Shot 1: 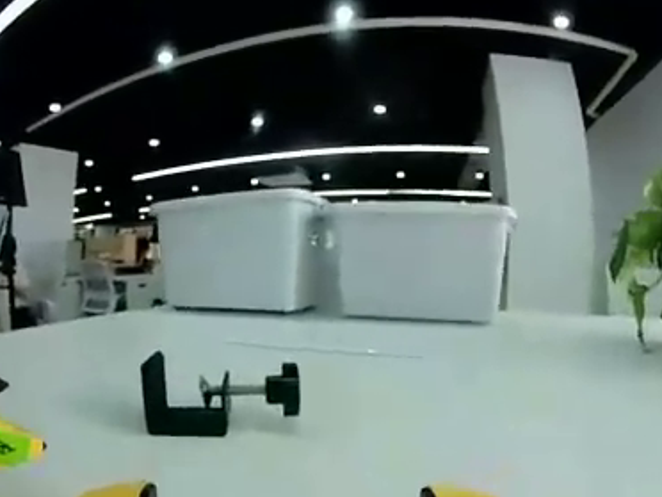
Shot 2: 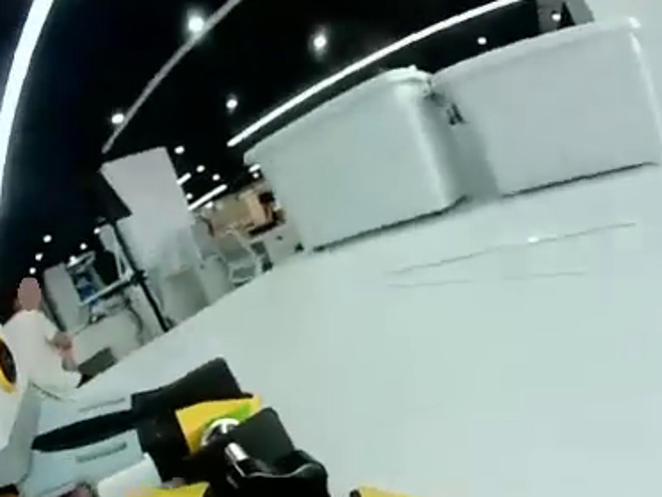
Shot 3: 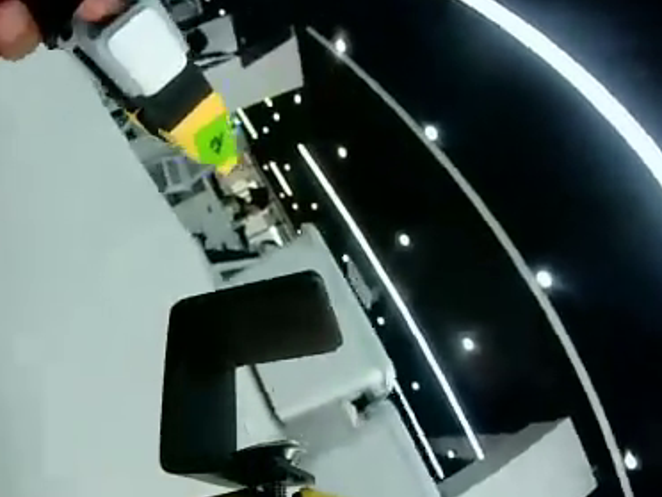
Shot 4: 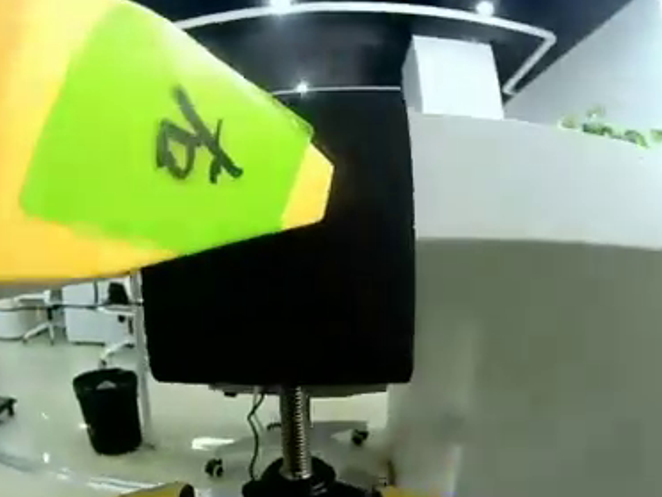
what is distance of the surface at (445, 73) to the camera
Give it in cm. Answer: 292.3 centimetres
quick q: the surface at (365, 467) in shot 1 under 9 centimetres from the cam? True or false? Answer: false
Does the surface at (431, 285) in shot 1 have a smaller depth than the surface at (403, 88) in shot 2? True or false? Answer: false
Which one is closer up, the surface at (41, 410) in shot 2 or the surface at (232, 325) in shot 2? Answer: the surface at (41, 410) in shot 2
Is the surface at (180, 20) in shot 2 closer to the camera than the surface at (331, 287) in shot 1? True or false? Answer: false
